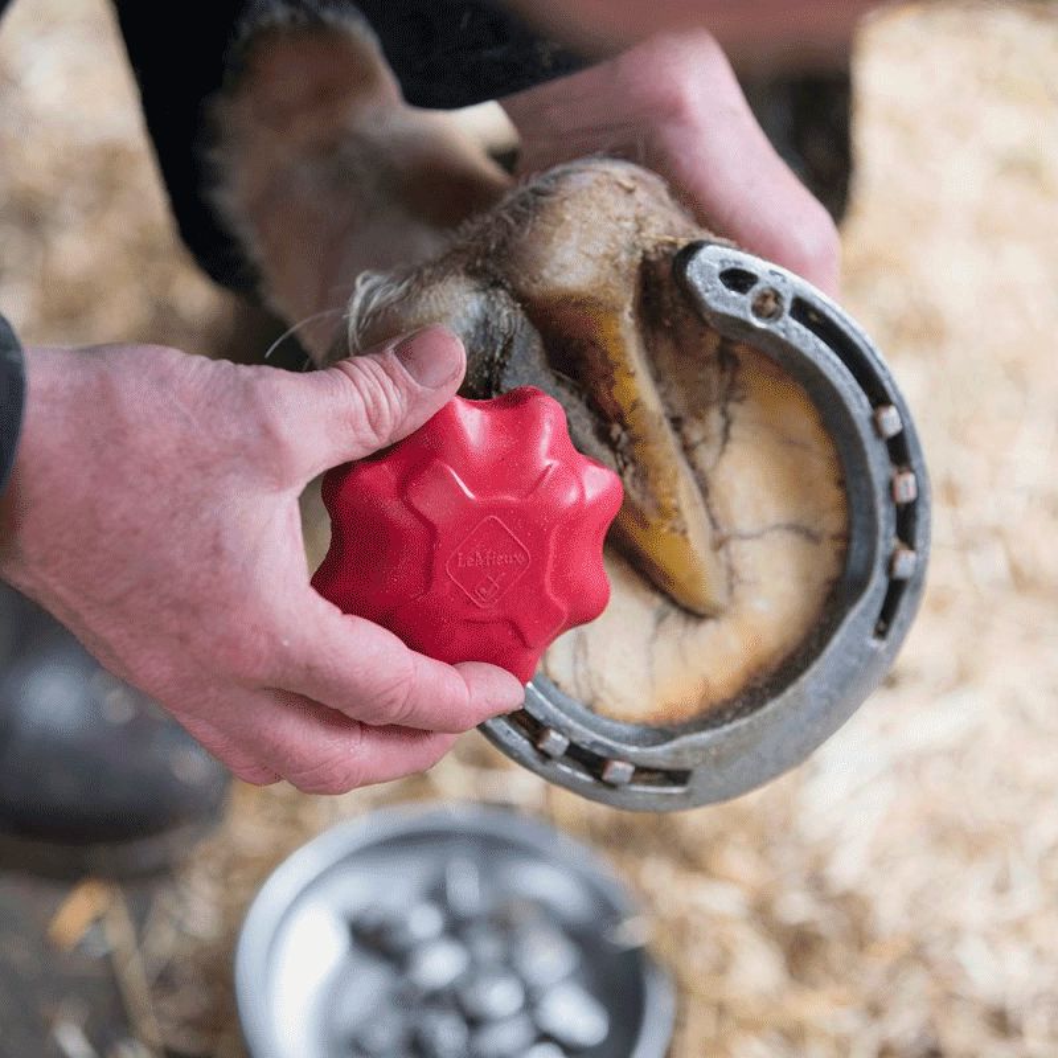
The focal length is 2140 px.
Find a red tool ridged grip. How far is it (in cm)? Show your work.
Location: (474, 532)
Edge pixels: (315, 577), (619, 495)
Span in the image = √((619 − 315)² + (577 − 495)²) = 315 px
True span ≈ 6.5 cm
Distance = focal length × true span ÷ span in the image = 2140 × 6.5 ÷ 315 = 44.2 cm
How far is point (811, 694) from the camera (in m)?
0.50
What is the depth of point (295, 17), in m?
0.61
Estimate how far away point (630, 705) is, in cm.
49.8
